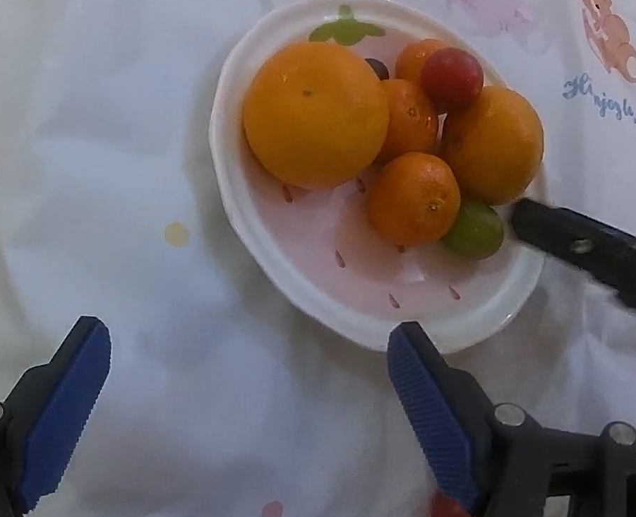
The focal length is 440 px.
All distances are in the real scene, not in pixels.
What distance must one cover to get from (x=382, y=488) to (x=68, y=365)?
0.162 meters

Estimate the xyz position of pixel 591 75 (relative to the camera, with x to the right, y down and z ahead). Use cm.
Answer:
(24.0, -14.2, 29.2)

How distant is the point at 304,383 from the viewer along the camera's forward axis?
0.186m

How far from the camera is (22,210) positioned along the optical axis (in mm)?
140

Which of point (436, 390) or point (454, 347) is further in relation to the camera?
point (454, 347)

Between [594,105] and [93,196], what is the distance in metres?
0.352

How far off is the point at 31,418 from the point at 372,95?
0.162 meters

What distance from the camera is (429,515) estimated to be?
0.193 m

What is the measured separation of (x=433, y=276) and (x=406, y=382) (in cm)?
12.2

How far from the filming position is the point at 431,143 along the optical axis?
208mm

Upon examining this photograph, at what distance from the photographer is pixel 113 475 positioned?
0.140 m

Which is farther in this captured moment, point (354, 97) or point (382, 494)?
point (382, 494)

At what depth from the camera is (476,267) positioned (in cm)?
22.7

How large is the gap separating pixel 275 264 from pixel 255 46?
10.5 centimetres

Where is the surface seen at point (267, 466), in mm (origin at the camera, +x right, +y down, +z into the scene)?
(-18, 89, 170)

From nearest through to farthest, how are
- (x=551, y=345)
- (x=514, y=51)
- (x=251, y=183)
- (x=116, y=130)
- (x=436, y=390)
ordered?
(x=436, y=390) < (x=116, y=130) < (x=251, y=183) < (x=551, y=345) < (x=514, y=51)

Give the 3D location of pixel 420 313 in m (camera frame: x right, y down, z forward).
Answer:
(0.050, 0.027, 0.205)

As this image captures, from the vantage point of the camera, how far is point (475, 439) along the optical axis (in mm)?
75

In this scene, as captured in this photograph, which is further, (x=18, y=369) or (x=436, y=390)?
(x=18, y=369)

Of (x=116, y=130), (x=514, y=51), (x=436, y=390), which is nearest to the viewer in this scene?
(x=436, y=390)

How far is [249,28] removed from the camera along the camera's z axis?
20.5 centimetres

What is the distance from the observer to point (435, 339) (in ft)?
0.626

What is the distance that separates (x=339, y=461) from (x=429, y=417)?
0.359 ft
